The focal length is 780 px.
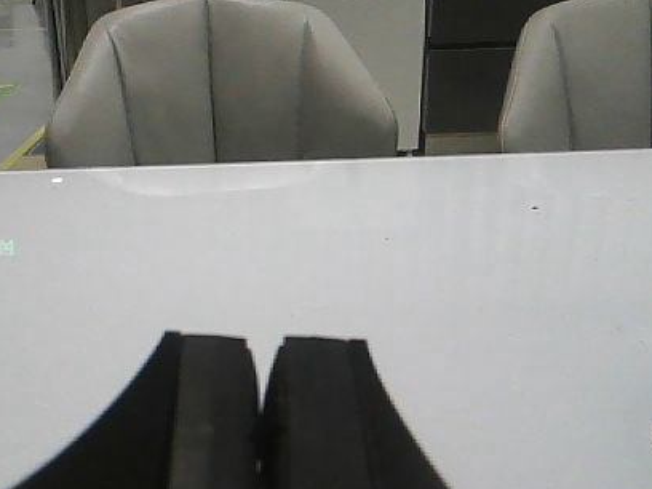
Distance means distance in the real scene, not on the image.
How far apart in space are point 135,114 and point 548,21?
59.3 cm

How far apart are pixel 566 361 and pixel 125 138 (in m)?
0.77

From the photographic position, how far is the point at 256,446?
0.09 meters

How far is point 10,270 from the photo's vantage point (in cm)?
63.7

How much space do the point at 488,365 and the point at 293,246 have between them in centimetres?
23.4

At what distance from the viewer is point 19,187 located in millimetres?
839

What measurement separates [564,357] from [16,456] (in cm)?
33.3

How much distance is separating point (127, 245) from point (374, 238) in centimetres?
22.1

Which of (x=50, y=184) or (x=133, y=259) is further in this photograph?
(x=50, y=184)

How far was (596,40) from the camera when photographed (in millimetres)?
1093

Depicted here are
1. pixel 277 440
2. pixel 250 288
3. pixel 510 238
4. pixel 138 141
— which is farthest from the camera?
pixel 138 141

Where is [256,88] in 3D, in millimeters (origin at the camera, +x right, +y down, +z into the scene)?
(-103, -230, 1146)

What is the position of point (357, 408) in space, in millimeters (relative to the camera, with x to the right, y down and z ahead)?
(4, 20, 98)

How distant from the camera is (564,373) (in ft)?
1.63

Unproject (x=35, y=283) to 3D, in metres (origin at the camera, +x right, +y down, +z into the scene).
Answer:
(-0.232, 0.031, 0.614)

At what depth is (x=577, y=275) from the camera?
62.6cm

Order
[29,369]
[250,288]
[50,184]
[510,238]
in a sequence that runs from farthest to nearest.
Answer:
1. [50,184]
2. [510,238]
3. [250,288]
4. [29,369]

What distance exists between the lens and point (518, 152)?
3.340 feet

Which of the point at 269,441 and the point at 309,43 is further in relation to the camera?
the point at 309,43

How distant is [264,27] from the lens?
1.13m

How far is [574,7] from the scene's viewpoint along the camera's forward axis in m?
1.12

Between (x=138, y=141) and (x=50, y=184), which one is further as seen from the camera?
(x=138, y=141)

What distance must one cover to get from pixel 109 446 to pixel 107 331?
1.562ft
